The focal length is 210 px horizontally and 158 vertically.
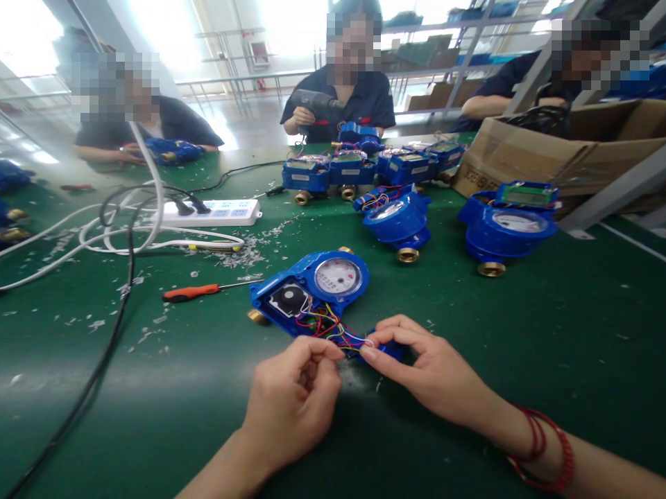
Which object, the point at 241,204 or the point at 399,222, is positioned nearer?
the point at 399,222

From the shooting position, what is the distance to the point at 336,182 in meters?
0.518

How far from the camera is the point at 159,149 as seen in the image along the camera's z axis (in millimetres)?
706

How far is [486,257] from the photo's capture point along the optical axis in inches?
14.57

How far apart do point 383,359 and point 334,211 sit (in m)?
0.418

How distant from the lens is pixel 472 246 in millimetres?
377

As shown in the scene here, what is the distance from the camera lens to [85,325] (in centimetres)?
29.3

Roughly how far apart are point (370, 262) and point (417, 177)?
30.1 cm

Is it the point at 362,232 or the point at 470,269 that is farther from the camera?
the point at 362,232

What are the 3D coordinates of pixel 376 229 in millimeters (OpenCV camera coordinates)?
(68, -44, 356)

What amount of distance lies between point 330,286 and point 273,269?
0.150 m

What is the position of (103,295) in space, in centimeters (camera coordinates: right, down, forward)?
(-39.7, 10.6, 33.4)

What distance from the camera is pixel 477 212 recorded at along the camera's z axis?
0.365m

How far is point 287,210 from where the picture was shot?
0.525 meters

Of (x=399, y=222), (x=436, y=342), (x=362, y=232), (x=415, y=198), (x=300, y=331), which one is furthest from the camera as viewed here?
(x=362, y=232)

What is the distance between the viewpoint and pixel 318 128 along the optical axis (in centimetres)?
101.3

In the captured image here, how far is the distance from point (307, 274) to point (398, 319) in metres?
0.117

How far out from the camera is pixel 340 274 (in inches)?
10.96

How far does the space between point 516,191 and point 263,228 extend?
45.5cm

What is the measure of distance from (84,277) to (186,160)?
0.688 m

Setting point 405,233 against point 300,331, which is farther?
point 405,233

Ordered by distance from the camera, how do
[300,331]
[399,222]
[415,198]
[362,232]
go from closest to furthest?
1. [300,331]
2. [399,222]
3. [415,198]
4. [362,232]

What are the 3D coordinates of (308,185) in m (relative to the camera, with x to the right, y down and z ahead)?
(-0.058, -0.200, 0.498)
